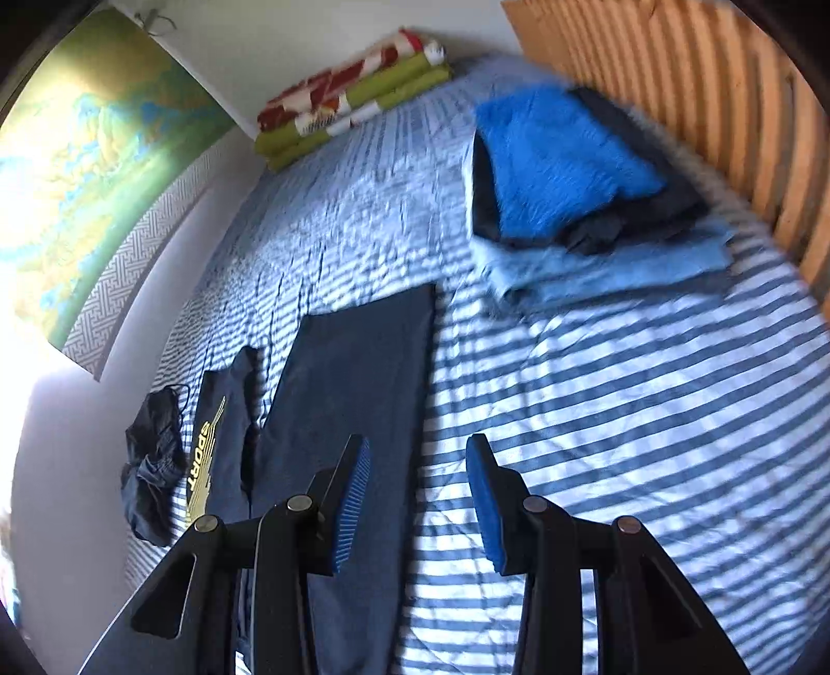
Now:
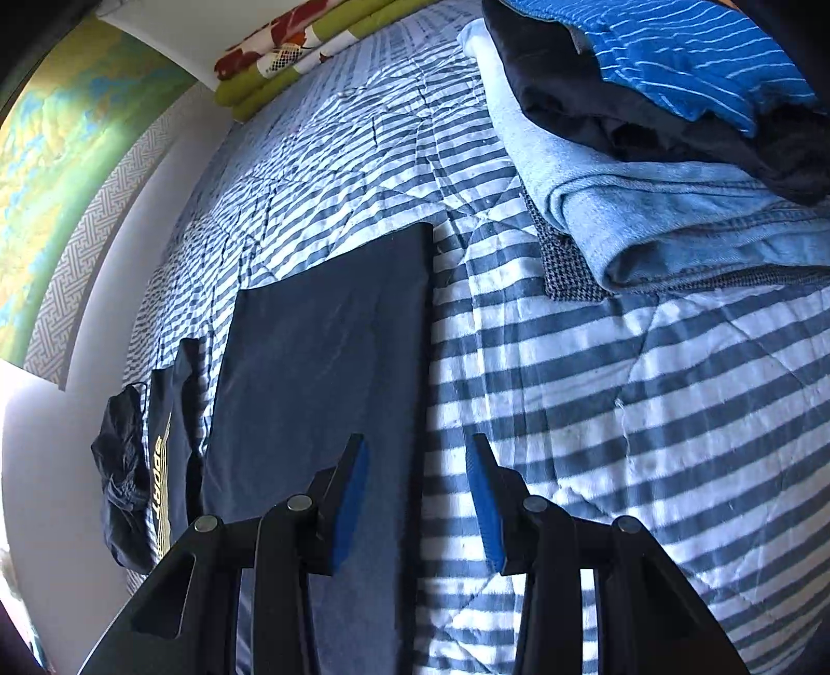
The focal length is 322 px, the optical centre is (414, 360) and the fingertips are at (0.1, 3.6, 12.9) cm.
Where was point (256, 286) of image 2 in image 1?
[316, 313]
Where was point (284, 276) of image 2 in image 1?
[339, 308]
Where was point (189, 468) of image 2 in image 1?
[246, 436]
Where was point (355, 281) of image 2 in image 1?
[390, 314]
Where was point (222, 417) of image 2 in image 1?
[284, 397]
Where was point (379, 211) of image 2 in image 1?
[406, 272]
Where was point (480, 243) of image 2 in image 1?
[460, 296]
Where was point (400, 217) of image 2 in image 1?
[418, 278]
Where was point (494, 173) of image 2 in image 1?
[471, 254]
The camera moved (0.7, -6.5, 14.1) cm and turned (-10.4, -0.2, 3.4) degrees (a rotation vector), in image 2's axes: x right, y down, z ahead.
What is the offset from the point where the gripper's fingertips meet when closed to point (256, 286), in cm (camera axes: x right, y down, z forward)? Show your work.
Same point in image 1: (316, 313)
Lens distortion: too large to triangulate
Depth ~ 27.7 cm
Right of the camera ~ -15.3 cm
Down from the camera ~ -7.2 cm
Offset = (right, down, depth) - fingertips = (-15.3, -7.2, 27.7) - (0.1, 3.6, 12.9) = (-15.4, -10.8, 14.8) cm
Would the fingertips close on that exact spot? no
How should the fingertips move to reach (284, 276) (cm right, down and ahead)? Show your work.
Same point in image 1: (339, 308)
Lens distortion: too large to triangulate
Depth ~ 25.3 cm
Right of the camera ~ -11.2 cm
Down from the camera ~ -7.2 cm
Offset = (right, down, depth) - fingertips = (-11.2, -7.2, 25.3) - (0.1, 3.6, 12.9) = (-11.3, -10.8, 12.4) cm
Would the fingertips close on that exact spot? no
